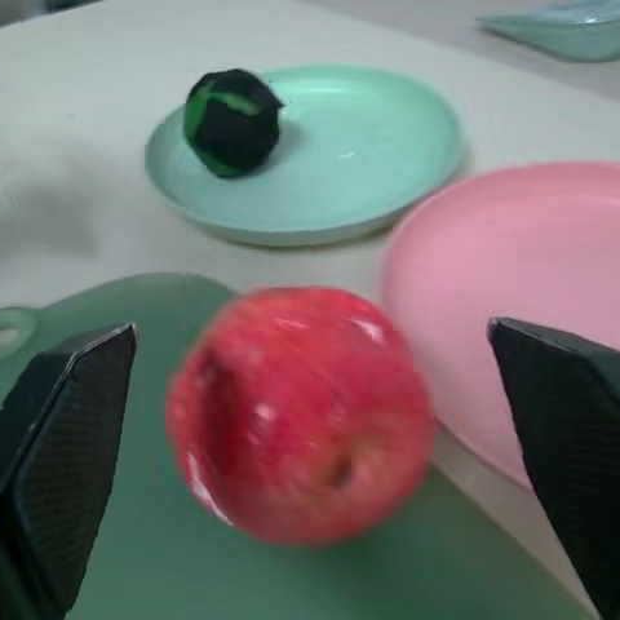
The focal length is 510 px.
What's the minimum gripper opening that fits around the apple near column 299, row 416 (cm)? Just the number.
5.9
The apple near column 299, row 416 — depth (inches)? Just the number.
4.1
